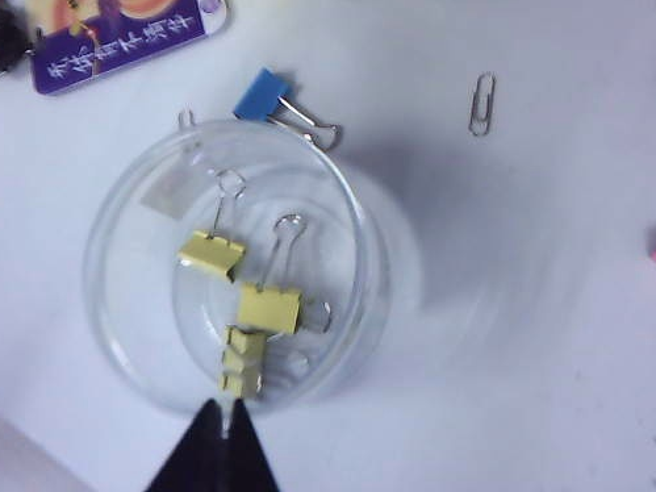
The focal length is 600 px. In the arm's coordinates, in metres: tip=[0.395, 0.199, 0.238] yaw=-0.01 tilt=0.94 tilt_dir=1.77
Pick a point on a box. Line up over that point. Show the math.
Box: pixel (121, 257)
Going straight down, the gripper lands at: (371, 407)
Error right in the image: about -0.114 m
Error up in the image: about 0.063 m
Image right, in the arm's axes = (cos(yaw), sin(yaw)) = (cos(-0.01), sin(-0.01)) = (1.000, -0.010)
Image up, in the arm's axes = (-sin(yaw), cos(yaw)) = (0.010, 1.000)
Move = error right * image right + error up * image up = -0.114 * (1.000, -0.010) + 0.063 * (0.010, 1.000) = (-0.113, 0.064) m
Target = tip + move = (0.395, 0.199) + (-0.113, 0.064) = (0.282, 0.263) m
Length of the move = sqrt((-0.113)^2 + 0.064^2) = 0.130 m
Already lined up (within 0.02 m)? 0.130 >= 0.02, so no
